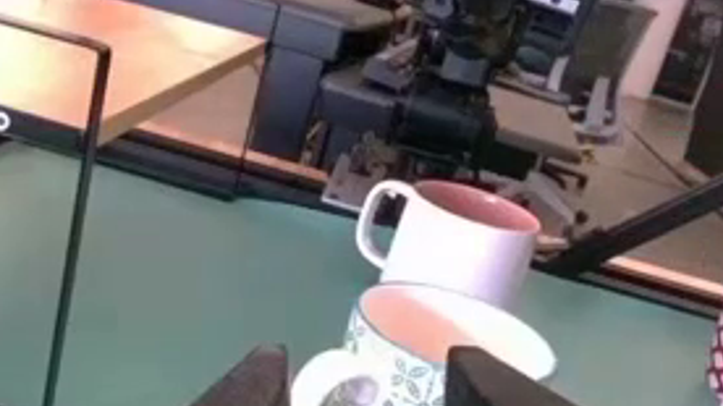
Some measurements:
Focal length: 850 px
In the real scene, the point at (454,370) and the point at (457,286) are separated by 48.7 cm, point to point.
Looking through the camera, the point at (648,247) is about 86.6 cm away.
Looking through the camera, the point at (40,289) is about 49.7 cm away.
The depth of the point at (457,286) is 58.5 cm.
